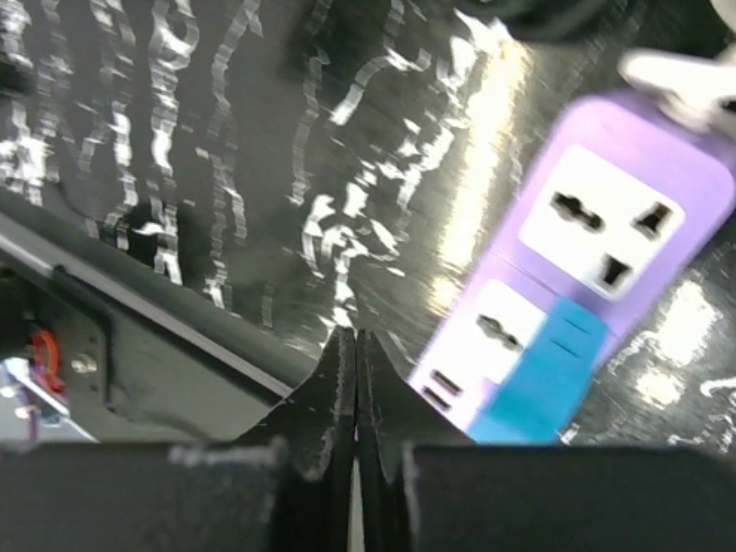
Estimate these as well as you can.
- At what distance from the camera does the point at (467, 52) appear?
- 21.1 cm
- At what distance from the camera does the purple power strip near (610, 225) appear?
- 16.4 cm
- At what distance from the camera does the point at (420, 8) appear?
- 21.5 cm
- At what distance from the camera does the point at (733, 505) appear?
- 3.3 cm
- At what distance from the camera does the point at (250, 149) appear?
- 27.8 cm
